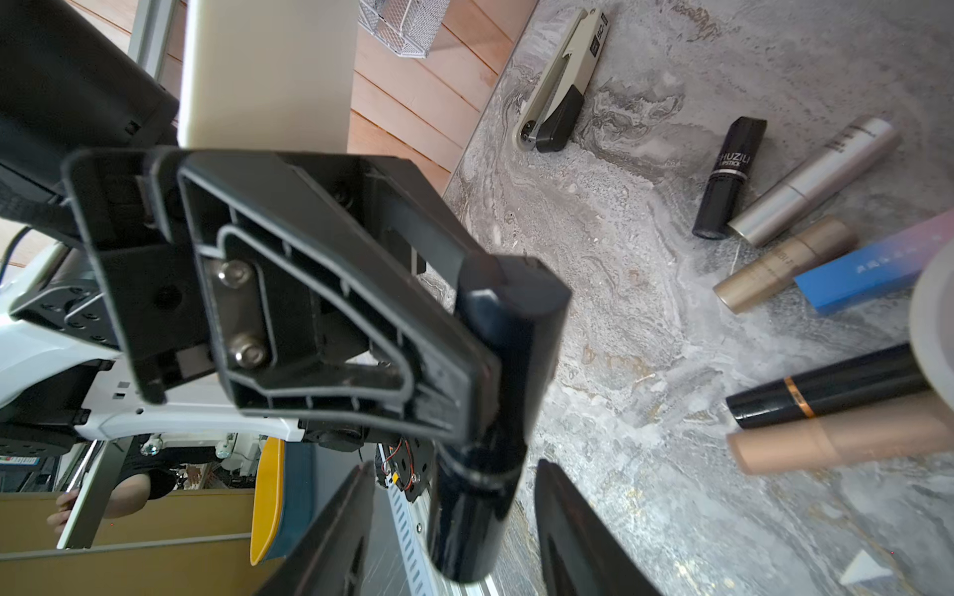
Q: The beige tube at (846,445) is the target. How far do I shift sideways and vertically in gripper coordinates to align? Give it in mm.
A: It's 178 mm right and 42 mm down in the gripper's frame.
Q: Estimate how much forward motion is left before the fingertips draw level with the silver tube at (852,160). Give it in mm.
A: Still 129 mm.
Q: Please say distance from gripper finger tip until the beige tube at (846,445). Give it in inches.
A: It measures 7.5 in.
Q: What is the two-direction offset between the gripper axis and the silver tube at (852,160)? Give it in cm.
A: Move 20.6 cm right and 6.8 cm up.
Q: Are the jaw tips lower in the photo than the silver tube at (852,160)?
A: Yes.
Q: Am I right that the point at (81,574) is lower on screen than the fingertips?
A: Yes.
